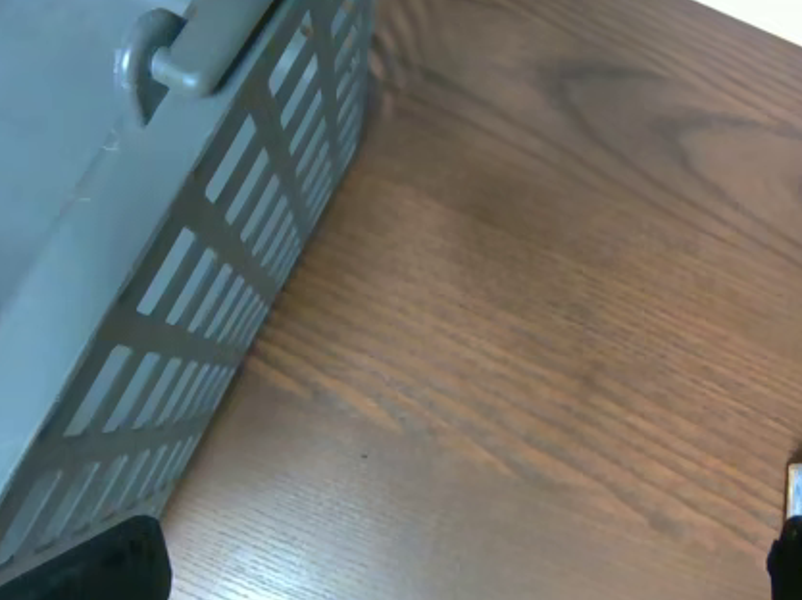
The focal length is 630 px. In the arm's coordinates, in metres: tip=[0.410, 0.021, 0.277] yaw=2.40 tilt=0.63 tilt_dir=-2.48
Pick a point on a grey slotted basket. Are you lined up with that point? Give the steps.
Grey slotted basket: at (95, 474)
Going straight down, the gripper lands at: (405, 467)
Error right in the image ≈ -0.101 m
Error up in the image ≈ 0.005 m
Image right, in the arm's axes = (cos(yaw), sin(yaw)) = (cos(2.40), sin(2.40)) = (-0.737, 0.675)
Image up, in the arm's axes = (-sin(yaw), cos(yaw)) = (-0.675, -0.737)
Move = error right × image right + error up × image up = -0.101 × (-0.737, 0.675) + 0.005 × (-0.675, -0.737) = (0.071, -0.072) m
Goal = tip + move = (0.410, 0.021) + (0.071, -0.072) = (0.481, -0.051) m
Distance to move = √(0.071² + (-0.072)²) = 0.101 m
Lined up (within 0.02 m)? 0.101 ≥ 0.02, so no
